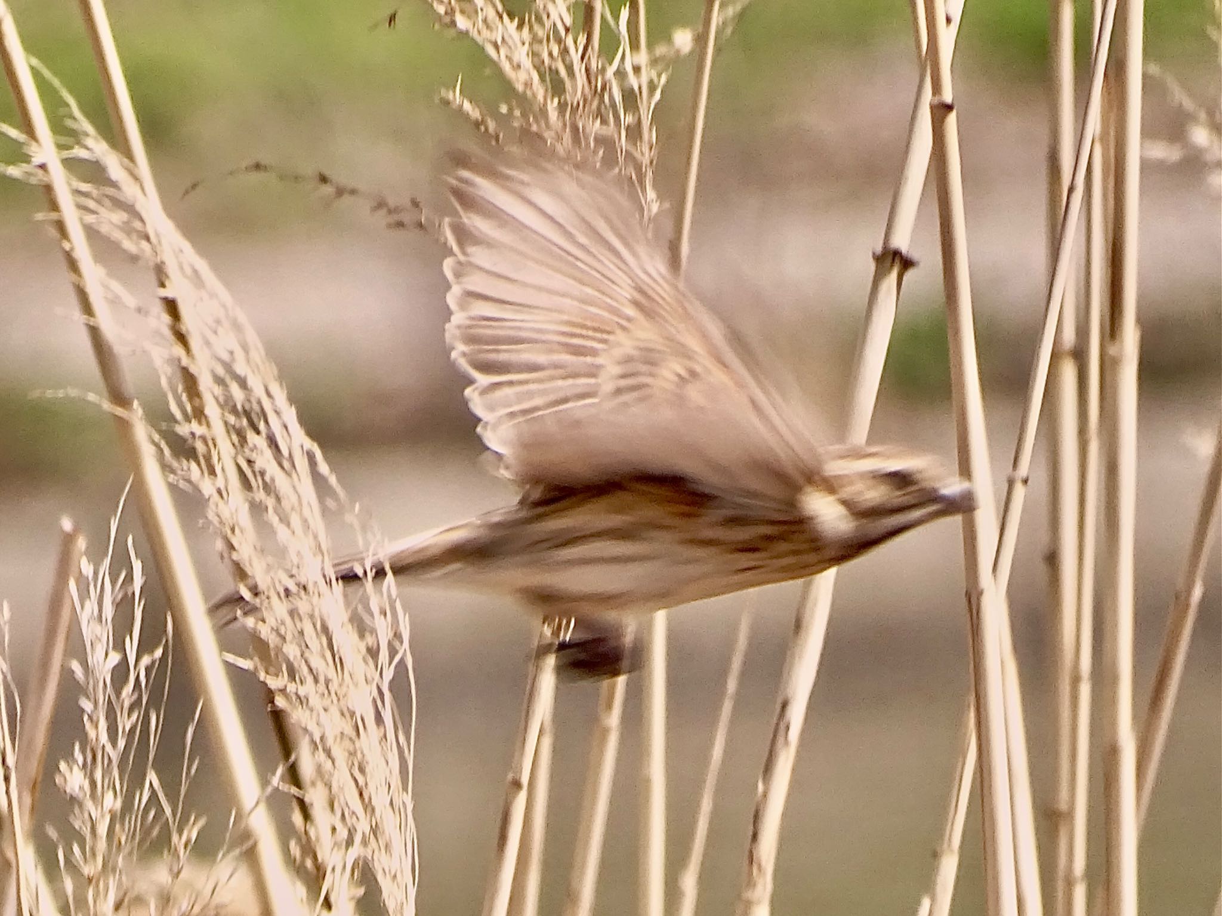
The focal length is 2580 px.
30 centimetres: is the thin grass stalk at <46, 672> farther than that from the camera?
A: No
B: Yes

B

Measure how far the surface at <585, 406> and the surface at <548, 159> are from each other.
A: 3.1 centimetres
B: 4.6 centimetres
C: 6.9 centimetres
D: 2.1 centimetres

B

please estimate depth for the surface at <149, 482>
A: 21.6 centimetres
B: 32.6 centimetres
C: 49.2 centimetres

C

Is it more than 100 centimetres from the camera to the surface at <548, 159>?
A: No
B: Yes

A

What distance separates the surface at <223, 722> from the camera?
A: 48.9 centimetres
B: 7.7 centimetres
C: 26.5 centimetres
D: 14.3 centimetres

A

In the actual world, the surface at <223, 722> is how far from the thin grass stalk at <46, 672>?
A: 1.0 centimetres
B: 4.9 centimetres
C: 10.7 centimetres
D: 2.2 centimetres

B

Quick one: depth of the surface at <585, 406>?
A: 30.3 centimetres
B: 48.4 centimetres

B

